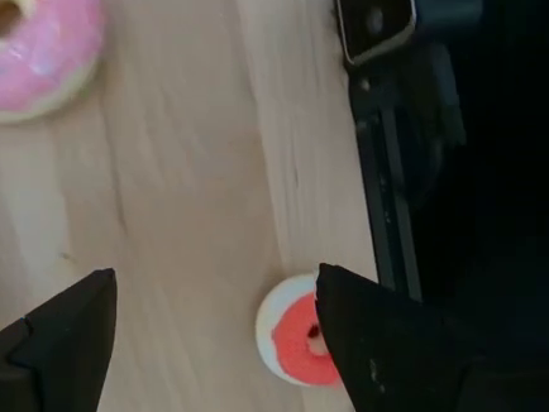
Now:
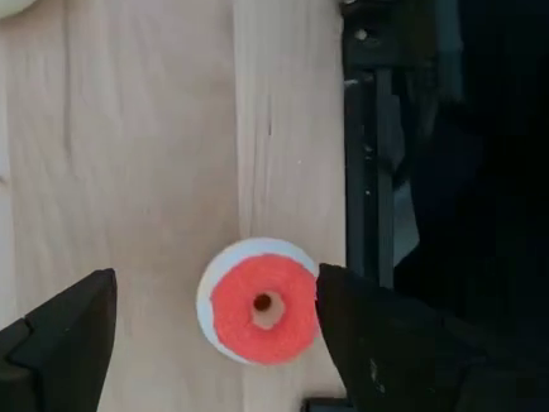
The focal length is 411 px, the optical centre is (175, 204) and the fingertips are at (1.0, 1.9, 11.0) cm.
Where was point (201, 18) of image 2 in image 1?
[224, 87]
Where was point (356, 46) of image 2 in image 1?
[361, 95]
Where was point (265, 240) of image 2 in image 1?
[306, 278]
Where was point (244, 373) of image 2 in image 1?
[303, 394]
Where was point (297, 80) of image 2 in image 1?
[315, 131]
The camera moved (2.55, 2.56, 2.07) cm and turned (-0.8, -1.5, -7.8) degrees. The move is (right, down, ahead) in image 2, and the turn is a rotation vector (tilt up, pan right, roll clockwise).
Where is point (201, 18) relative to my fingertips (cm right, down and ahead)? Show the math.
Same point in image 1: (224, 87)
Lens distortion: small
Corrected for the turn = (224, 87) rotated by (0.8, 1.5, 7.8) degrees = (251, 89)
Disparity in y = 89 - 18 = 71 px
Pixels from centre = 89 - 204 = -115 px
Depth = (focal length × move down - pixels from centre × move ahead) / disparity = (411 × 2.56 - (-115) × 2.07) / 71 = (1052.16 - (-238.05)) / 71 = 1290.21 / 71 = 18.2 cm
Right of the camera = (x - centre x) × depth / focal length = (201 - 175) × 18.2 / 411 = 1.2 cm
Down from the camera = (y - centre y) × depth / focal length = (18 - 204) × 18.2 / 411 = -8.2 cm
Offset = (right, down, depth) - fingertips = (1.2, -8.2, 18.2) - (1.0, 1.9, 11.0) = (0.2, -10.1, 7.2) cm
Between the fingers? no
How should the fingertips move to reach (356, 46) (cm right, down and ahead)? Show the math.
Same point in image 1: (361, 95)
Lens distortion: small
Corrected for the turn = (361, 95) rotated by (0.8, 1.5, 7.8) degrees = (389, 115)
Disparity in y = 115 - 46 = 69 px
Pixels from centre = 115 - 204 = -89 px
Depth = (focal length × move down - pixels from centre × move ahead) / disparity = (411 × 2.56 - (-89) × 2.07) / 69 = (1052.16 - (-184.23)) / 69 = 1236.39 / 69 = 17.9 cm
Right of the camera = (x - centre x) × depth / focal length = (356 - 175) × 17.9 / 411 = 7.9 cm
Down from the camera = (y - centre y) × depth / focal length = (46 - 204) × 17.9 / 411 = -6.9 cm
Offset = (right, down, depth) - fingertips = (7.9, -6.9, 17.9) - (1.0, 1.9, 11.0) = (6.9, -8.8, 6.9) cm
Between the fingers? no
